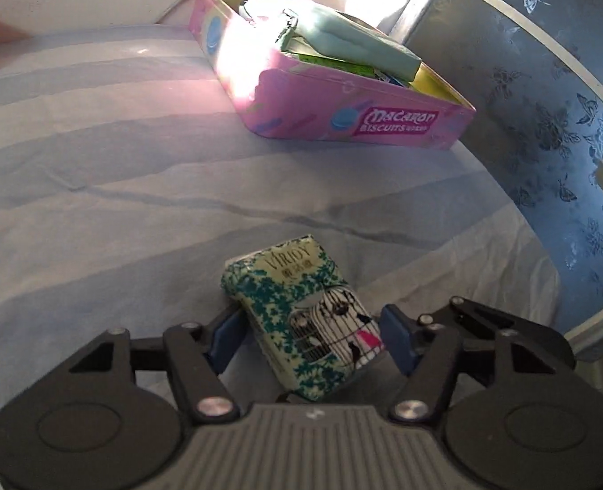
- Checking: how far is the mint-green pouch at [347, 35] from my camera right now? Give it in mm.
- It's about 273 millimetres away.
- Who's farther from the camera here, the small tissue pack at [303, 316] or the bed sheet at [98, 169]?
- That's the bed sheet.
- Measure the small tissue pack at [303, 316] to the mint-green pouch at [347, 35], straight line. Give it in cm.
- About 27 centimetres.
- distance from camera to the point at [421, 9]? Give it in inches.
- Estimated at 20 inches.
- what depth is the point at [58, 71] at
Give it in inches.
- Its depth is about 9 inches.
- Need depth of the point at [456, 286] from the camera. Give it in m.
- The camera is 0.25 metres from the point at [456, 286].
